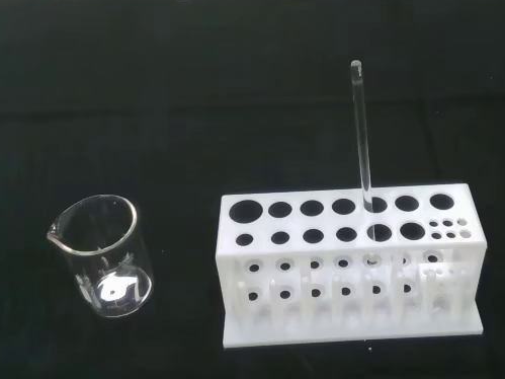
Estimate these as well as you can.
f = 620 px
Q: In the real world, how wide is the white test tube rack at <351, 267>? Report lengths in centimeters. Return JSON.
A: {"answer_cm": 13.1}
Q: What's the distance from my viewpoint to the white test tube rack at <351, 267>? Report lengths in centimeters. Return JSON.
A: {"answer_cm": 55.0}
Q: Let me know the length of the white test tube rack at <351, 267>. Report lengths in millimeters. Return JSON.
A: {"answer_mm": 228}
